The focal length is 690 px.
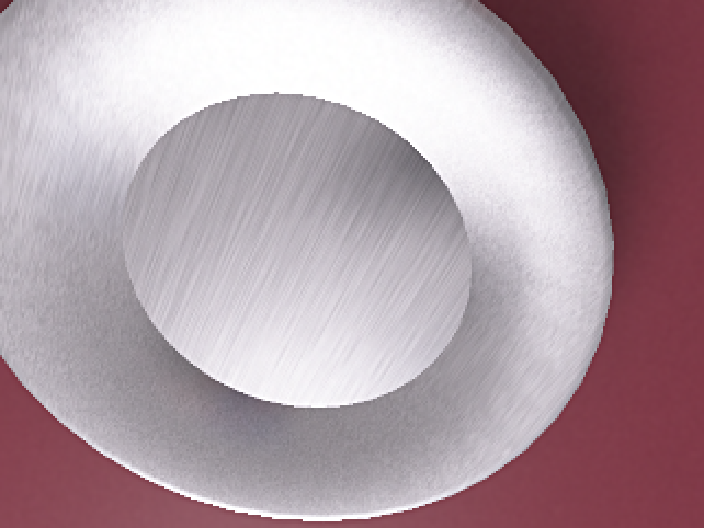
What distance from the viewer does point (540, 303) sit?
0.660 ft

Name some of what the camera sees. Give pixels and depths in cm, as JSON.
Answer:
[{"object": "plate", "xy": [277, 217], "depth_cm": 21.0}]

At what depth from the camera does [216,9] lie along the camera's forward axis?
0.586ft

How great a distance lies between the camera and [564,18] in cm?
18.0

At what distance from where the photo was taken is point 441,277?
21.1 cm

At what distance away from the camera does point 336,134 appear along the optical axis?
0.646 feet

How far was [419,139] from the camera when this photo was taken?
0.632 feet

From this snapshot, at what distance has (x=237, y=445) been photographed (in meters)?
0.24
